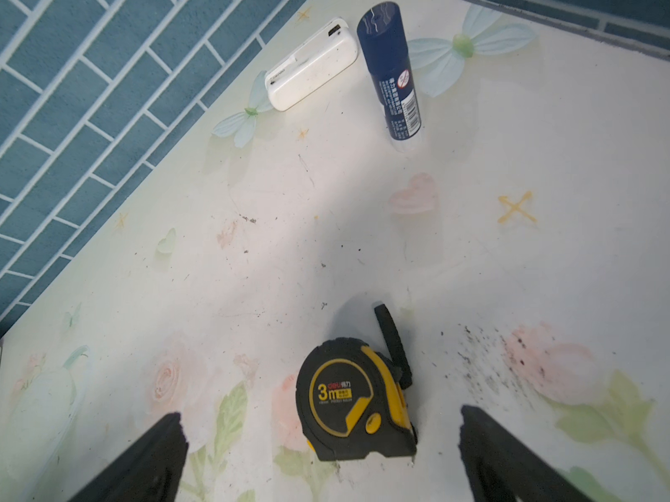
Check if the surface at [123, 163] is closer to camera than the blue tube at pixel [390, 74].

No.

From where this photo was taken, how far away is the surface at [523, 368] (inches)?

Approximately 6.4 in.

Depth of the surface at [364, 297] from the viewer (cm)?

Approximately 21.5 cm.

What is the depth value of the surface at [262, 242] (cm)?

Approximately 27.7 cm.

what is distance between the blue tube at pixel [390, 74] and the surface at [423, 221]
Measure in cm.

Approximately 9.5 cm.

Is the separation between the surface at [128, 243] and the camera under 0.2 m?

No.

